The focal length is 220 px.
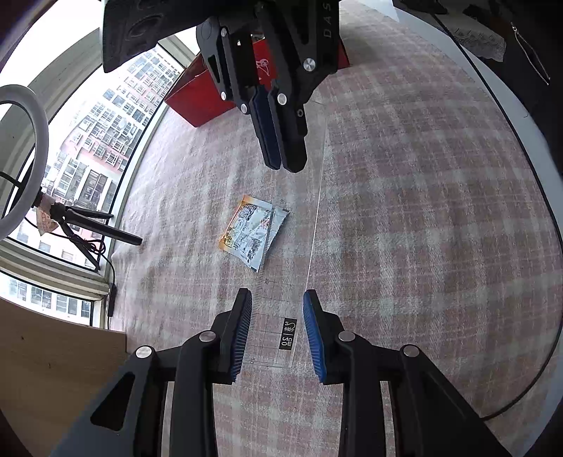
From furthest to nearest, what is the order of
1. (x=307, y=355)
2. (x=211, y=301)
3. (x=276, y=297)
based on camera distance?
(x=211, y=301) > (x=276, y=297) > (x=307, y=355)

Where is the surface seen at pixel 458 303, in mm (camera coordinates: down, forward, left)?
(51, 119, -141)

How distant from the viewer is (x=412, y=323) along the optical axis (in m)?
0.13

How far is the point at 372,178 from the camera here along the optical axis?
186mm

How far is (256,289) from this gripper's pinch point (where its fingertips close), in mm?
81

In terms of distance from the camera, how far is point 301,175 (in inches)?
8.81

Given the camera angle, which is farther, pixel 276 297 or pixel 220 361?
pixel 276 297

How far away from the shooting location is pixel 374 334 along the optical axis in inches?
5.72

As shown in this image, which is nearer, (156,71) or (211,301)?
(211,301)

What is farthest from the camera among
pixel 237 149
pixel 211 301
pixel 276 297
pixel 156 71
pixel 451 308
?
pixel 156 71

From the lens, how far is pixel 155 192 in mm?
382

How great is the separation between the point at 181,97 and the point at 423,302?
430 mm

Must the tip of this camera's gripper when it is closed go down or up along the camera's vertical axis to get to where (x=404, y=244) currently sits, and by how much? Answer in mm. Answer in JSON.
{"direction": "up", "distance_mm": 30}

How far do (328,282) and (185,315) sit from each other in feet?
0.59

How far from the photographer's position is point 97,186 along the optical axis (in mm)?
435

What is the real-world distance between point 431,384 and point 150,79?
1.01 meters

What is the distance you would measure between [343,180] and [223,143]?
0.694 feet

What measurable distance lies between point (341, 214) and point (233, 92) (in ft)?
0.45

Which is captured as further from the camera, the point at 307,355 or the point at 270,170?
the point at 270,170

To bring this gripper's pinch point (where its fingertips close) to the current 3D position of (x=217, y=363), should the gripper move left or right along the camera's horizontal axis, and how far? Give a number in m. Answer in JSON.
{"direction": "left", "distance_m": 0.022}

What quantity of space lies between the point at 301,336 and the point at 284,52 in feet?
0.65

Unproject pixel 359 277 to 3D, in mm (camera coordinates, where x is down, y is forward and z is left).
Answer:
(32, 166, -66)

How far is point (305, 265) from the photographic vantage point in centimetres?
19.1

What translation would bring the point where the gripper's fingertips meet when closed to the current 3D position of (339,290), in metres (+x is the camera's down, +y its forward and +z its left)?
(0.008, 0.040, -0.051)

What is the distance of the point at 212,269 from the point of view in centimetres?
24.1

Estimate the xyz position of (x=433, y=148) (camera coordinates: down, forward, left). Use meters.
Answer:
(-0.090, 0.162, -0.156)

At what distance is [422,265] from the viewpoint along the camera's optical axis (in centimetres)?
14.4
